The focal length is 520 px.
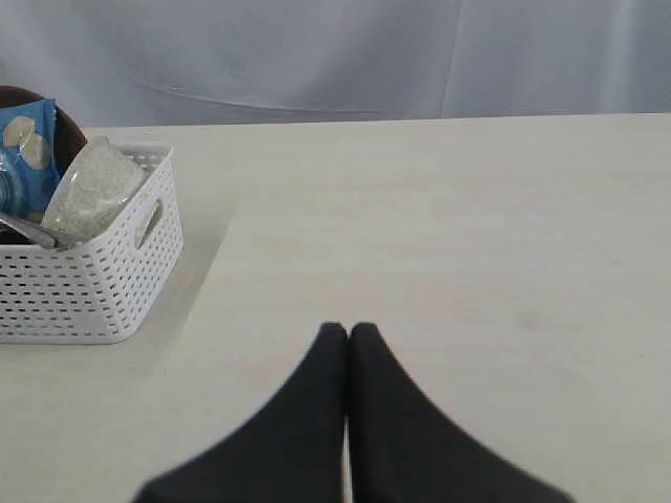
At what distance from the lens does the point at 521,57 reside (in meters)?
0.855

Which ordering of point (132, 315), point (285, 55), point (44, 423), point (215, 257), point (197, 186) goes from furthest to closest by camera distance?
1. point (285, 55)
2. point (197, 186)
3. point (215, 257)
4. point (132, 315)
5. point (44, 423)

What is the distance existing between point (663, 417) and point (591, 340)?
0.062 m

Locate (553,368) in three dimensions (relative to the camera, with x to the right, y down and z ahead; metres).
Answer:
(0.137, 0.086, 0.327)

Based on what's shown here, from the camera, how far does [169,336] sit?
0.367 metres

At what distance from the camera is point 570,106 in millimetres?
889

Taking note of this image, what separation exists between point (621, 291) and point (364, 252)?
0.635 feet

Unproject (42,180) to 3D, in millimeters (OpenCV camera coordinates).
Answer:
(-228, -39, 407)

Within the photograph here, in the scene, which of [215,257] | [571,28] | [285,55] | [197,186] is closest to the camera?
[215,257]

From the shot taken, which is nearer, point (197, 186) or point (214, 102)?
point (197, 186)

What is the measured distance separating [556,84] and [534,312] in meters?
0.631

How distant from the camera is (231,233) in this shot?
0.471 metres

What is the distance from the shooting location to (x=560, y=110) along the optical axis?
0.896 m

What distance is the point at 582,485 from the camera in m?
0.265

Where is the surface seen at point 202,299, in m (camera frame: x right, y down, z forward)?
(-0.101, 0.052, 0.397)

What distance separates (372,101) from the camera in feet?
3.257

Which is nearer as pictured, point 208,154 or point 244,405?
point 244,405

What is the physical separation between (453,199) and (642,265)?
0.543 feet

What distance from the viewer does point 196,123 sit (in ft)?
3.404

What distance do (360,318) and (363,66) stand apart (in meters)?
0.690

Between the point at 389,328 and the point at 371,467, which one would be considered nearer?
the point at 371,467

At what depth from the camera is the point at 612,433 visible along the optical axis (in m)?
0.287

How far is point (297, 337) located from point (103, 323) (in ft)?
0.433
